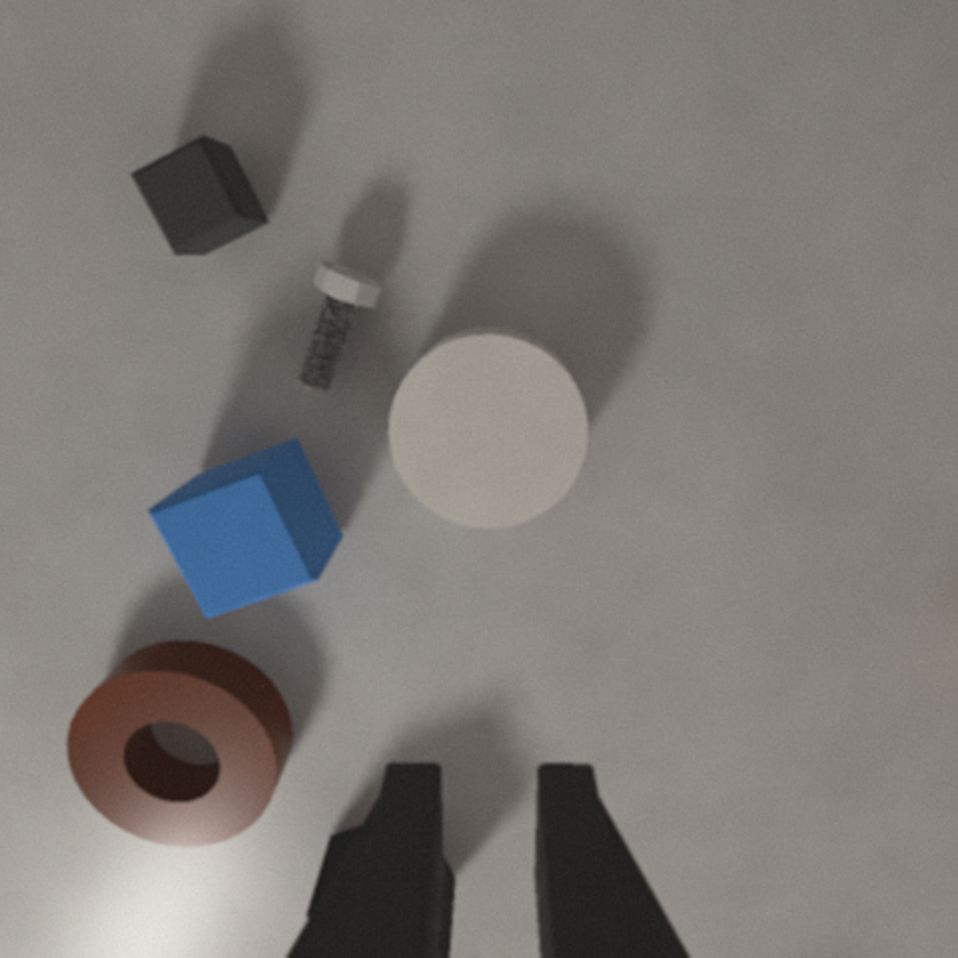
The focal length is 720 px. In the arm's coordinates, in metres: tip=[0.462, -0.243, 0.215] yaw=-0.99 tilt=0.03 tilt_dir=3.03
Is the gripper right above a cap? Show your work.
Cap: at (487, 428)
Spot straight below the gripper: (499, 470)
Offset right in the picture ≈ -0.003 m
Offset up in the picture ≈ 0.012 m
Picture right, in the arm's axes = (cos(yaw), sin(yaw)) = (cos(-0.99), sin(-0.99)) = (0.549, -0.836)
Picture up, in the arm's axes = (-sin(yaw), cos(yaw)) = (0.836, 0.549)
Move = offset right × picture right + offset up × picture up = -0.003 × (0.549, -0.836) + 0.012 × (0.836, 0.549) = (0.008, 0.009) m
Target = tip + move = (0.462, -0.243) + (0.008, 0.009) = (0.470, -0.234) m
Distance to move = √(0.008² + 0.009²) = 0.012 m
Lined up (within 0.02 m)? 0.012 < 0.02, so yes
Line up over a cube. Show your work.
Cube: at (250, 527)
Spot straight below the gripper: (499, 470)
Offset right in the picture ≈ -0.066 m
Offset up in the picture ≈ -0.013 m
Picture right, in the arm's axes = (cos(yaw), sin(yaw)) = (cos(-0.99), sin(-0.99)) = (0.549, -0.836)
Picture up, in the arm's axes = (-sin(yaw), cos(yaw)) = (0.836, 0.549)
Move = offset right × picture right + offset up × picture up = -0.066 × (0.549, -0.836) + (-0.013) × (0.836, 0.549) = (-0.047, 0.048) m
Target = tip + move = (0.462, -0.243) + (-0.047, 0.048) = (0.415, -0.195) m
Distance to move = √((-0.047)² + 0.048²) = 0.067 m
Lined up to begin with (within 0.02 m)? 0.067 ≥ 0.02, so no
